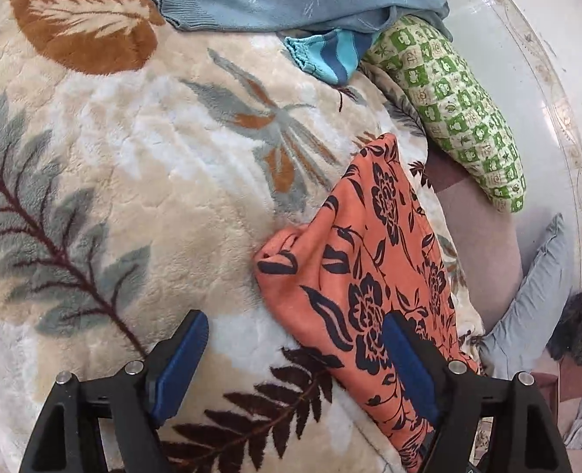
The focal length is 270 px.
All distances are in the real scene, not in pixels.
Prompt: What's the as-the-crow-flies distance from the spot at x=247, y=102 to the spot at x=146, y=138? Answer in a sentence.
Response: I get 9.5 centimetres.

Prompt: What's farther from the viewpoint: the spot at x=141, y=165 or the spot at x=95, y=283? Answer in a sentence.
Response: That would be the spot at x=141, y=165.

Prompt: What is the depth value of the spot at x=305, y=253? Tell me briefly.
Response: Around 13.9 centimetres.

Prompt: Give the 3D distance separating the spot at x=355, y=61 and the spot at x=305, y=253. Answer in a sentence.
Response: The distance is about 35.9 centimetres.

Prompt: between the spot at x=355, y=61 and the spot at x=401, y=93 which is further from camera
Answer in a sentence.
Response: The spot at x=401, y=93, it's more distant.

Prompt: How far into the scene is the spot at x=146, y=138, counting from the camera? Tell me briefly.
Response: Estimated at 11.5 centimetres.

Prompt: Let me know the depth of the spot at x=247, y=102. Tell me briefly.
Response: Close to 18.3 centimetres.

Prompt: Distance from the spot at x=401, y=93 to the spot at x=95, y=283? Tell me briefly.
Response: 51.6 centimetres

